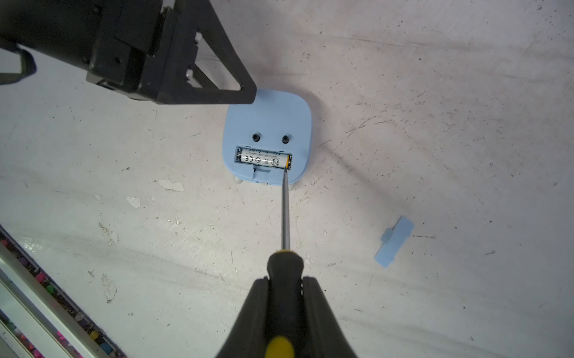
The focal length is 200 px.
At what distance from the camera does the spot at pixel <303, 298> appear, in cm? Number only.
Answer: 8.2
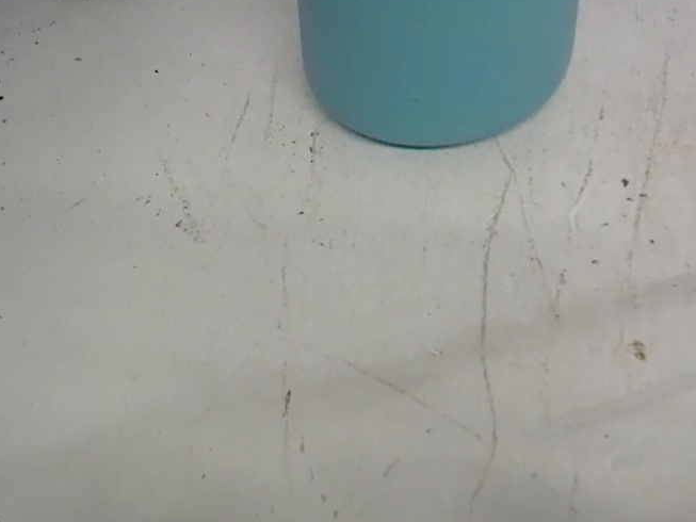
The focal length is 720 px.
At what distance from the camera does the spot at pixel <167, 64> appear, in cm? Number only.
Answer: 30.9
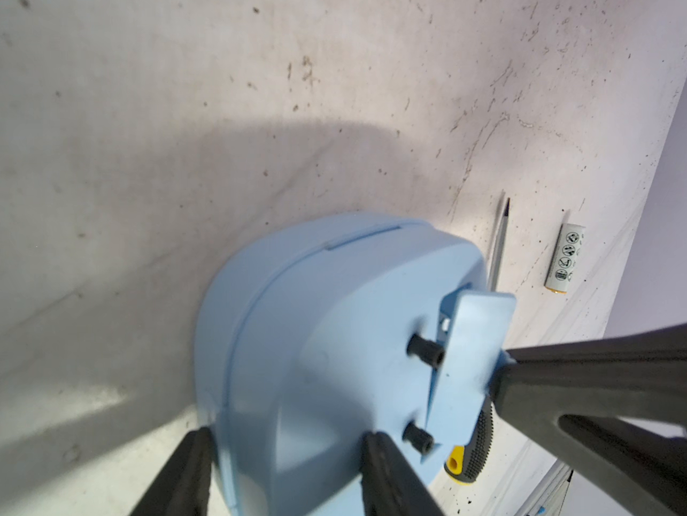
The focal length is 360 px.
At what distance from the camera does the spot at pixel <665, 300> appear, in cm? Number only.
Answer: 55.4
